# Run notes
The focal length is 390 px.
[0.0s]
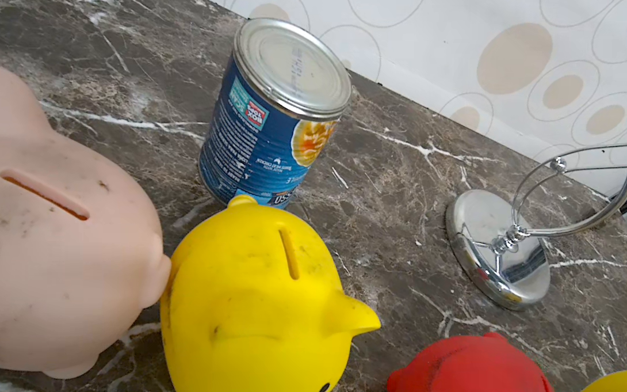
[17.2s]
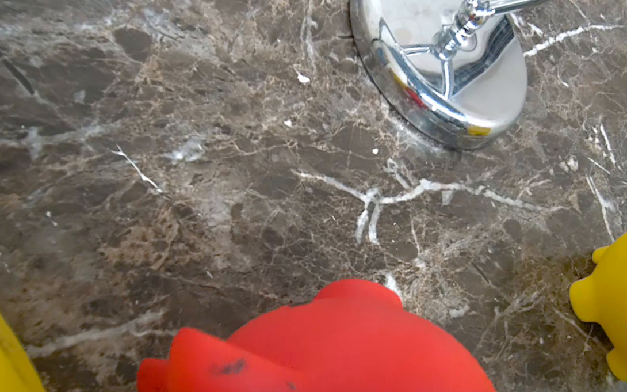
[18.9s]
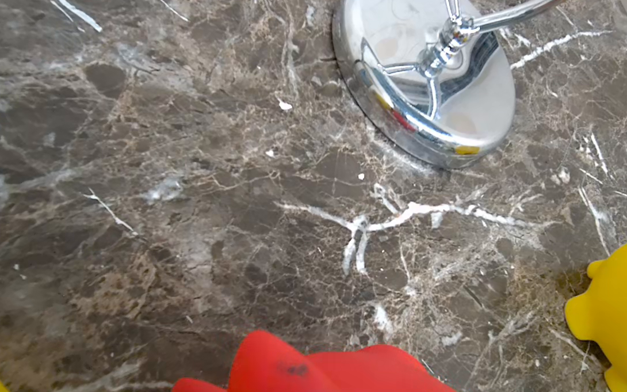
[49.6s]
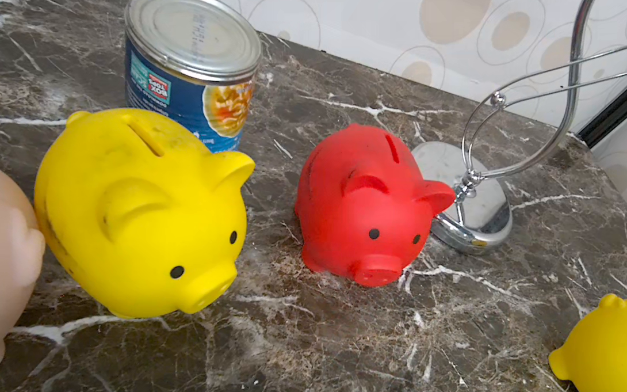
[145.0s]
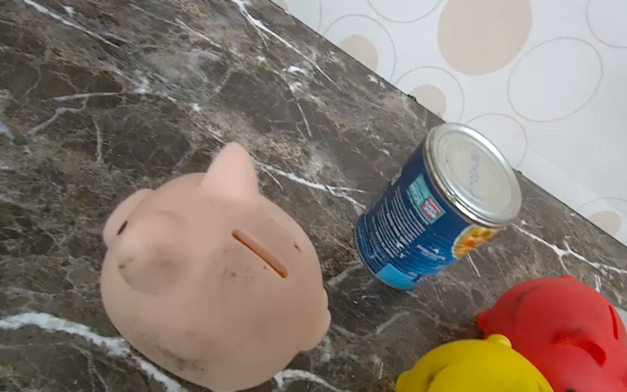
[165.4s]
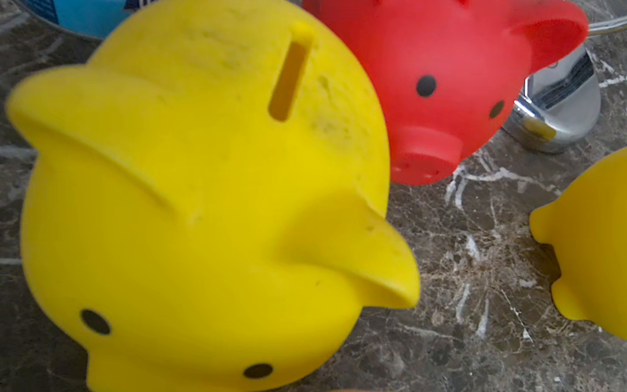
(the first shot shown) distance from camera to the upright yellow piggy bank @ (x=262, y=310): 165 mm.
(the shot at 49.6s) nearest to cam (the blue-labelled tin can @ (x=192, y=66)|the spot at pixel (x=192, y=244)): The spot at pixel (x=192, y=244).
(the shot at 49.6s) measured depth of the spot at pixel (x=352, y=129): 297 mm.
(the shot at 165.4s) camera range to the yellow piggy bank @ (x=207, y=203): 77 mm.
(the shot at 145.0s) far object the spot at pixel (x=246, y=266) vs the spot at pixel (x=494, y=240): The spot at pixel (x=494, y=240).
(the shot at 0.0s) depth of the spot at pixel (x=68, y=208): 166 mm.
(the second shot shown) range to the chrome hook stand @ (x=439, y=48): 259 mm.
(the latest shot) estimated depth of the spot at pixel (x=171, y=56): 89 mm.
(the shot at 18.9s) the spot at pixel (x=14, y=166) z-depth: 159 mm.
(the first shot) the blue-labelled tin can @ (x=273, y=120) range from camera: 252 mm.
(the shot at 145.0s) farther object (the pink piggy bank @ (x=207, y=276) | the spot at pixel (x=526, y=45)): The spot at pixel (x=526, y=45).
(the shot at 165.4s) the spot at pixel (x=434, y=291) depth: 209 mm.
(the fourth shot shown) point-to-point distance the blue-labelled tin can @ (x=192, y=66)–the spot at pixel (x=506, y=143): 520 mm.
